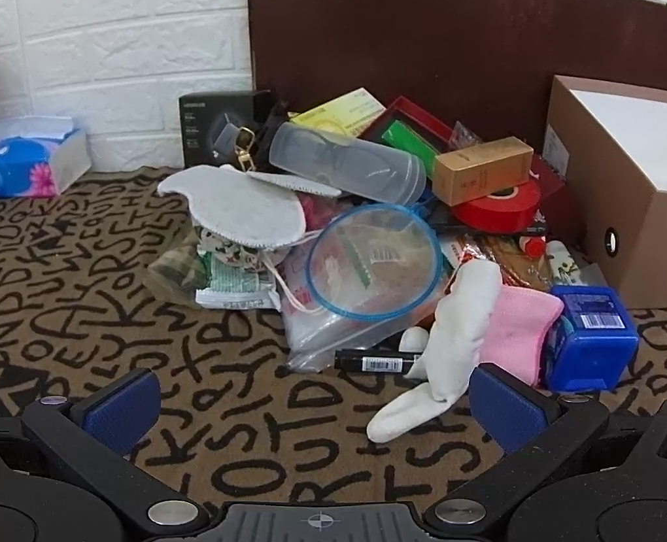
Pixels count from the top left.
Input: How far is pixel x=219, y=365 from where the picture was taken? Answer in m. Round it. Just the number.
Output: 0.32
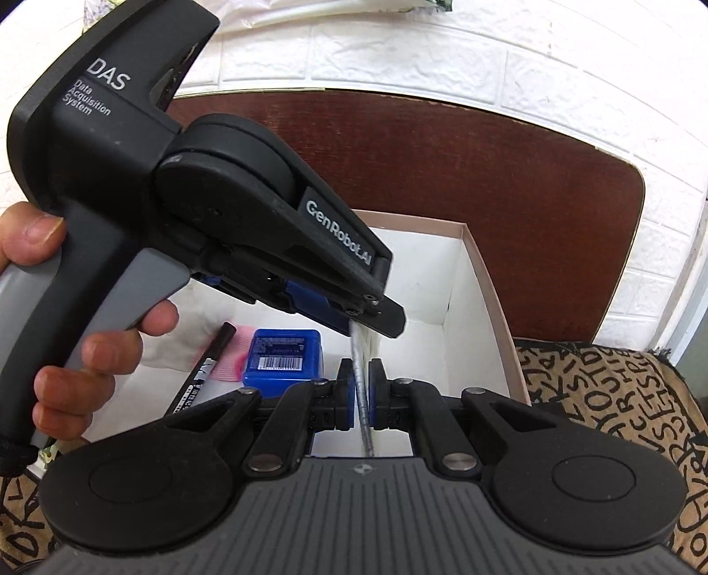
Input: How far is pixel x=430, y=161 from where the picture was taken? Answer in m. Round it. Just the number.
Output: 0.28
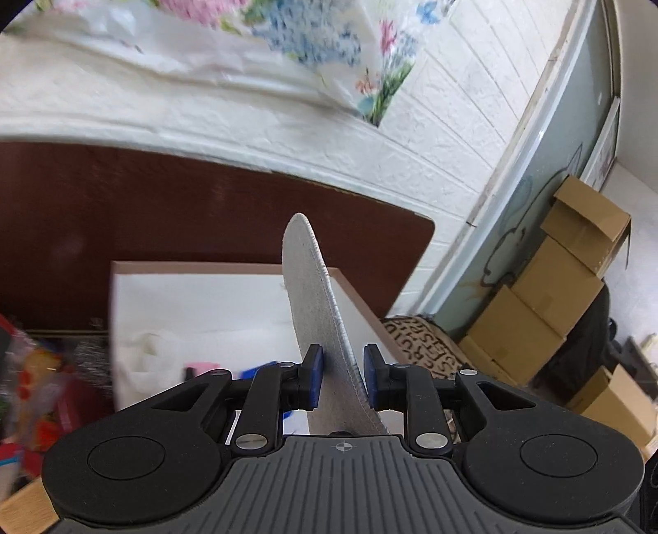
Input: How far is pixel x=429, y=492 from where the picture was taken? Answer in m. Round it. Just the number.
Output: 0.04
